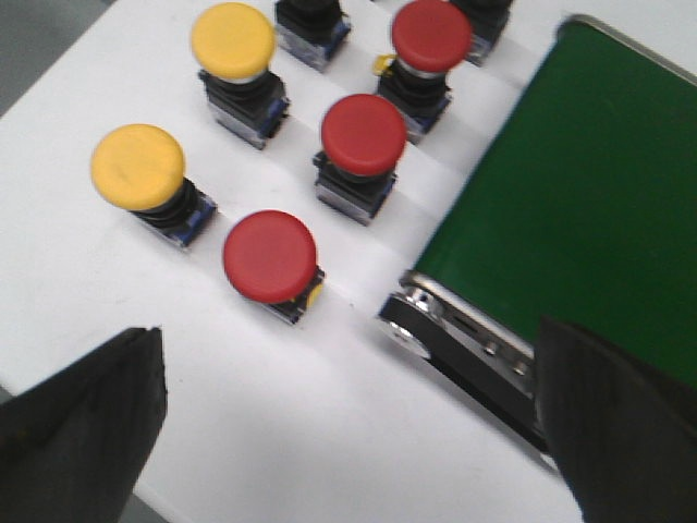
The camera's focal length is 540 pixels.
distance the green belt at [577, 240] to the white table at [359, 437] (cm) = 14.1
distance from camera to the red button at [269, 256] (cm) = 21.9
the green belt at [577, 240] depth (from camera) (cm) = 23.1
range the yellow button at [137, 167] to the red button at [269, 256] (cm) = 6.9
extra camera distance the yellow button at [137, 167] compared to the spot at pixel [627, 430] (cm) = 15.0
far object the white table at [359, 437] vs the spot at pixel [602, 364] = white table at [359, 437]
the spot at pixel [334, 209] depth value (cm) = 30.6
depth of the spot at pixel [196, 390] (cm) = 27.3
